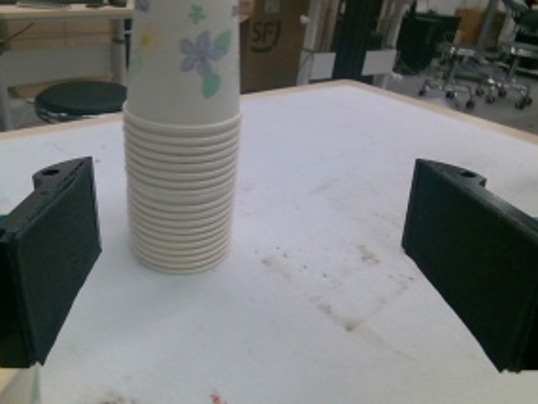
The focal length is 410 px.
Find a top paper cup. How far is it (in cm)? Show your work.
Position in the image: (185, 21)
Edges: (131, 43), (238, 43)
Size in the image = 238 − 131 = 107 px
True size ≈ 5.7 cm
Distance from the camera = focal length × true size ÷ size in the image = 410 × 5.7 ÷ 107 = 21.8 cm
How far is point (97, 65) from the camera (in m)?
1.985
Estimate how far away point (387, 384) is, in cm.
20.6
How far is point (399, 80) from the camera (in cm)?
349.8
